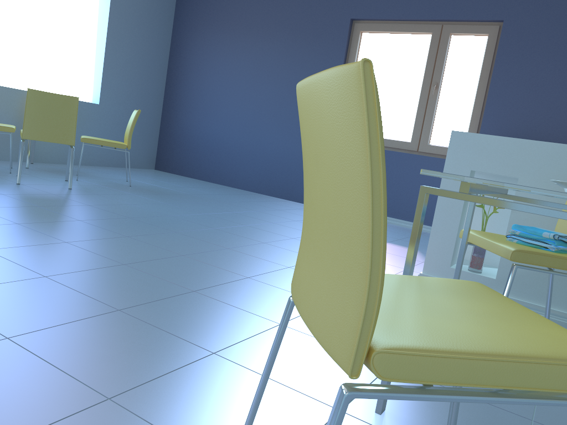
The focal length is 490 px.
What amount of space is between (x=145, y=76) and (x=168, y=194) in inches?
94.4

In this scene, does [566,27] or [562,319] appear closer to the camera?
[562,319]

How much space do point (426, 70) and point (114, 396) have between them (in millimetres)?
4391

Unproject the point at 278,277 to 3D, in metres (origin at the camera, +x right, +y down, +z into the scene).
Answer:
(-0.02, 0.30, 2.23)

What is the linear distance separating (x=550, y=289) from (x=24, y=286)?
2.01 metres

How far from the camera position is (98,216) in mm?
2940

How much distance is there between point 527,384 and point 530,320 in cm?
20

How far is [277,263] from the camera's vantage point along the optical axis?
2505 mm

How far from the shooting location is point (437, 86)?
465 centimetres

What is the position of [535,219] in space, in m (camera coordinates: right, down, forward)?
(1.16, 0.03, 2.26)

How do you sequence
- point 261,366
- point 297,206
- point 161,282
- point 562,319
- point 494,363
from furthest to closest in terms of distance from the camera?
point 297,206
point 562,319
point 161,282
point 261,366
point 494,363

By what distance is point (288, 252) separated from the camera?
2796 mm

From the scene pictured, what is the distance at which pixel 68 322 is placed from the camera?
140 cm

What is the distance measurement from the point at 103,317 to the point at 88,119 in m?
4.59

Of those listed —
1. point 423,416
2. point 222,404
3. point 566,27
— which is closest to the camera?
point 222,404

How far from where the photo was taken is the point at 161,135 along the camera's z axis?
6.45 metres

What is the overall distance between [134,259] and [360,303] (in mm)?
1720

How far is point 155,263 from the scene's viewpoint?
2.14 meters

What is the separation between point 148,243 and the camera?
8.09ft

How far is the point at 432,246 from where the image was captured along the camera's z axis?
98.5 inches

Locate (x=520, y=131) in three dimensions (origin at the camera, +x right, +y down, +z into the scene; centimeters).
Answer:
(206, -70, 426)

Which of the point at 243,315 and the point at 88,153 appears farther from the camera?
the point at 88,153

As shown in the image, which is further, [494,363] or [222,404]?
[222,404]
